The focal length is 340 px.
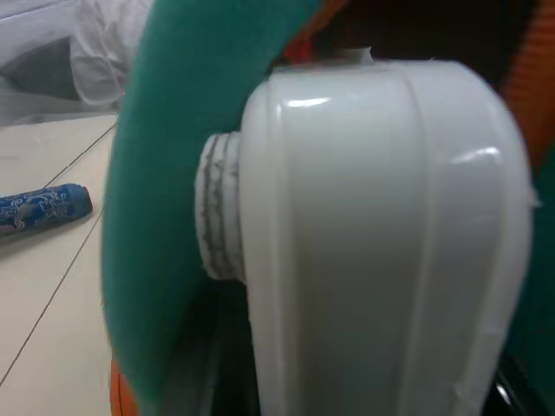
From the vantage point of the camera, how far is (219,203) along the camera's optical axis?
6.2 cm

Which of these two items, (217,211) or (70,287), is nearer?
(217,211)

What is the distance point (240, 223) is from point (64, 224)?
409 mm

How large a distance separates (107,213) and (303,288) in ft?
0.124

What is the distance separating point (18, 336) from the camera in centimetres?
27.9

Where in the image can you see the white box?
[381,235]

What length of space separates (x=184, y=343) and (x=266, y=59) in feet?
0.184

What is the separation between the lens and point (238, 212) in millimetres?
62

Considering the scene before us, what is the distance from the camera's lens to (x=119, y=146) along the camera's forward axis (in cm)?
6.1

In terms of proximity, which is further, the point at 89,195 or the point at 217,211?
the point at 89,195

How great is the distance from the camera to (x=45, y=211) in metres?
0.365

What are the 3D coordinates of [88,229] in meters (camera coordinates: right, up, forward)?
(-0.212, -0.022, 0.382)

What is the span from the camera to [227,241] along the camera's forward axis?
6.3 cm

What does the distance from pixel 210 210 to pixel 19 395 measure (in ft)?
0.915

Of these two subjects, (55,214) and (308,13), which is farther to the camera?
(55,214)

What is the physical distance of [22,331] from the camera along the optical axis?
283mm

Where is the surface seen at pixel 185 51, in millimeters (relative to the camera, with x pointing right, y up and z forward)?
(-16, 28, 60)

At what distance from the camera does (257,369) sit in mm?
62
